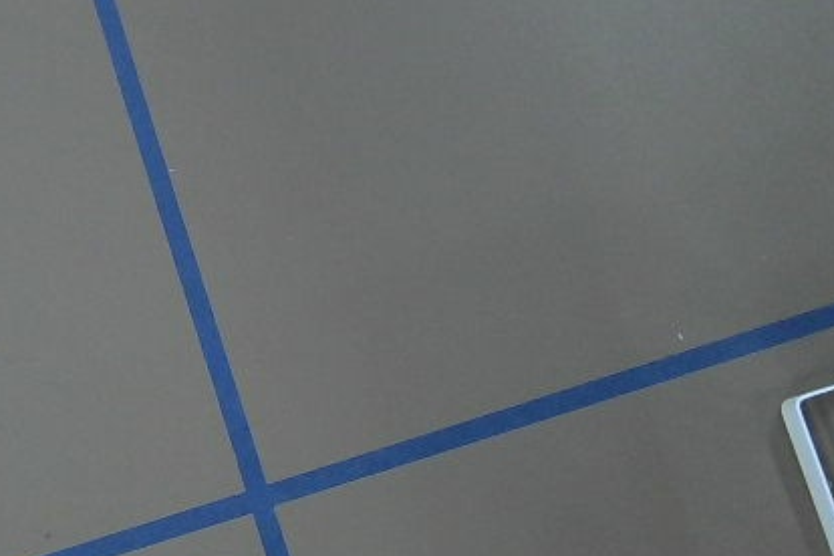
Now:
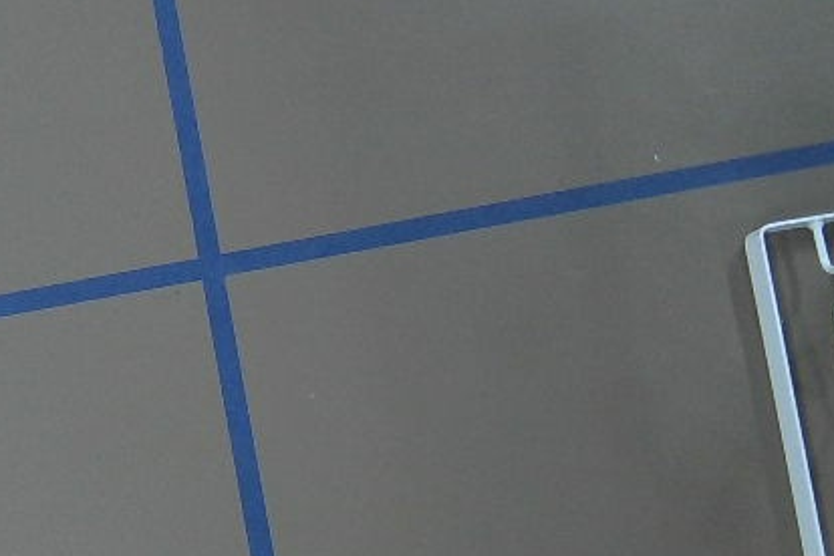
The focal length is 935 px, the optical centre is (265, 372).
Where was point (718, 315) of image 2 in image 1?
[765, 487]
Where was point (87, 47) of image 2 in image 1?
[112, 297]
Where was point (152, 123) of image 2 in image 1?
[183, 364]
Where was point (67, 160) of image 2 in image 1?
[106, 410]
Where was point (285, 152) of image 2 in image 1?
[316, 376]
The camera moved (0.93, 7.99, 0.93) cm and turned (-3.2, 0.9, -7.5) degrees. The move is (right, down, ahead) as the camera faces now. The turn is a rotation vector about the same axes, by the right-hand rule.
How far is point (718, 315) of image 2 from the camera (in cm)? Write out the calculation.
Match in image 1: (765, 487)
Lens distortion: small
Corrected for the turn = (765, 487) rotated by (3.2, -0.9, 7.5) degrees = (727, 496)
Parallax in y = 496 - 315 = 181 px
Pixels from centre = 496 - 372 = 124 px
Depth = (focal length * move down - pixels from centre * move ahead) / parallax = (935 * 7.99 - 124 * 0.93) / 181 = (7470.65 - 115.32) / 181 = 7355.33 / 181 = 40.6 cm
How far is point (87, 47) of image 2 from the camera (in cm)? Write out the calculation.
Match in image 1: (112, 297)
Lens distortion: small
Corrected for the turn = (112, 297) rotated by (3.2, -0.9, 7.5) degrees = (110, 223)
Parallax in y = 223 - 47 = 176 px
Pixels from centre = 223 - 372 = -149 px
Depth = (focal length * move down - pixels from centre * move ahead) / parallax = (935 * 7.99 - (-149) * 0.93) / 176 = (7470.65 - (-138.57)) / 176 = 7609.22 / 176 = 43.2 cm
